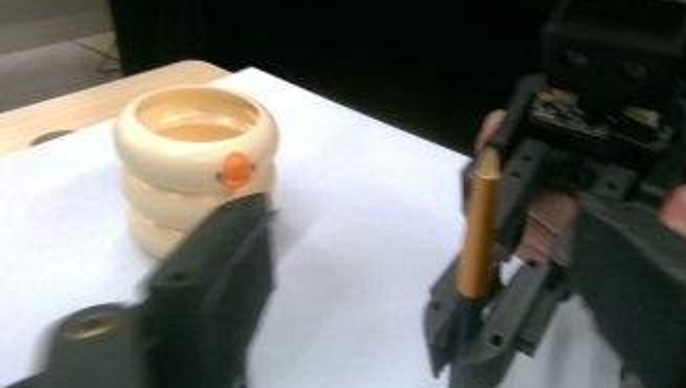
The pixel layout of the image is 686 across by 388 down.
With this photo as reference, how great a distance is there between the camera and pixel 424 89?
100.4 centimetres

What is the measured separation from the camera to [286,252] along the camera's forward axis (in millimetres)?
349

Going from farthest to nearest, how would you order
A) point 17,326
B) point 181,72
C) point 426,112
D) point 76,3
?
point 76,3, point 426,112, point 181,72, point 17,326

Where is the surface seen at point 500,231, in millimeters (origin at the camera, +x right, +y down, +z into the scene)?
(54, 13, 151)

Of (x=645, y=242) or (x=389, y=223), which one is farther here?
(x=389, y=223)

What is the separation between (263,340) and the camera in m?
0.285

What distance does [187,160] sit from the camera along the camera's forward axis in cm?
26.9

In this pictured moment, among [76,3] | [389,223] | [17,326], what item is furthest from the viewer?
[76,3]

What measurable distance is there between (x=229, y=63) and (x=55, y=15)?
1.874 ft

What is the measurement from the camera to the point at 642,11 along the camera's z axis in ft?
0.465

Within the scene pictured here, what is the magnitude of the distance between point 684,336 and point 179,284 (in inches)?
2.91

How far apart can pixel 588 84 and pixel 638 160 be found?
0.107 feet

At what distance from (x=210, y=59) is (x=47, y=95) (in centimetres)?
65.9

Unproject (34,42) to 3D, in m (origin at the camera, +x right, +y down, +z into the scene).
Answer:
(-0.939, -0.462, 1.448)

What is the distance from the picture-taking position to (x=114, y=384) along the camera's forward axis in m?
0.053

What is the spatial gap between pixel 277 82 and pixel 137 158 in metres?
0.333

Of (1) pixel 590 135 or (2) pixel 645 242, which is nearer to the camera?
(2) pixel 645 242

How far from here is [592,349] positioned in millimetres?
310

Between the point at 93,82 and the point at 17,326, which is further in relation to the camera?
the point at 93,82

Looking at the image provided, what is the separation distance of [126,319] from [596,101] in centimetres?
16.8

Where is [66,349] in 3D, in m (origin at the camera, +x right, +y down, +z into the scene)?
(-0.035, 0.019, 0.059)

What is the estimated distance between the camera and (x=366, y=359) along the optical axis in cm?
28.3

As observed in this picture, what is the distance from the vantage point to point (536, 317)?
0.416ft
